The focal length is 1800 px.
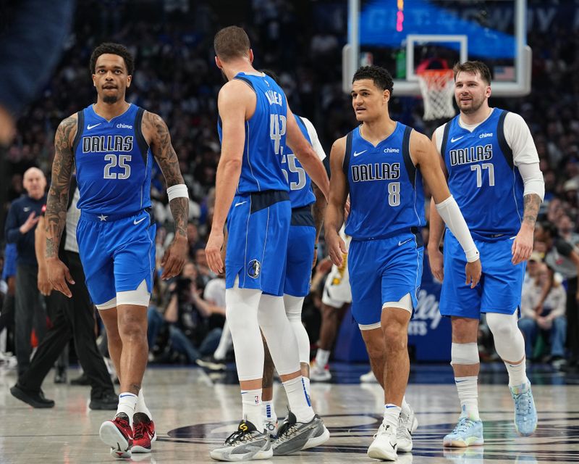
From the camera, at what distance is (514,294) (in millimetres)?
11906

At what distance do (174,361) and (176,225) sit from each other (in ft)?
48.4

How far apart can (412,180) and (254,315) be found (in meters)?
1.52

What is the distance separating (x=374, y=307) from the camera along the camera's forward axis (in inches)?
452

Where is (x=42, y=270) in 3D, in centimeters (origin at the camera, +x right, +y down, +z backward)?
(-232, 36, -1691)

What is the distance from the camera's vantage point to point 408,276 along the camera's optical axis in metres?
11.1

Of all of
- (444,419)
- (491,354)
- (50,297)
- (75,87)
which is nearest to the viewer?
(444,419)

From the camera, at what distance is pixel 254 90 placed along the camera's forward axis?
10.8m

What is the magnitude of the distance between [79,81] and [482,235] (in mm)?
33963

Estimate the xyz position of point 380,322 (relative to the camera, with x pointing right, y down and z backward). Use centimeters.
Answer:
(58, 58, -1152)

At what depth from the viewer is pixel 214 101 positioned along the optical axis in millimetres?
46625

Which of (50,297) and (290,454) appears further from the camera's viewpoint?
(50,297)

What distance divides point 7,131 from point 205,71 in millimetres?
44659

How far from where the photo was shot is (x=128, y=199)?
11.6m

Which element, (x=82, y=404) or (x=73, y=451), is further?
(x=82, y=404)

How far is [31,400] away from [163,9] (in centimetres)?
3674

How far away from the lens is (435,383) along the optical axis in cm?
2006

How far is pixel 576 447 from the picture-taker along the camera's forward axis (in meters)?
11.3

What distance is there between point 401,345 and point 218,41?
2.17 meters

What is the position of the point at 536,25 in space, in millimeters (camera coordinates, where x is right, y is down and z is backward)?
(6942, -5804, -50531)

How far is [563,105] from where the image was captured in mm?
46031

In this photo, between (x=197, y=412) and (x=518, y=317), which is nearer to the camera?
(x=518, y=317)

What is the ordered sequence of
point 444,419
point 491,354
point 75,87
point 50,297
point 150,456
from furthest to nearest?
point 75,87
point 491,354
point 50,297
point 444,419
point 150,456
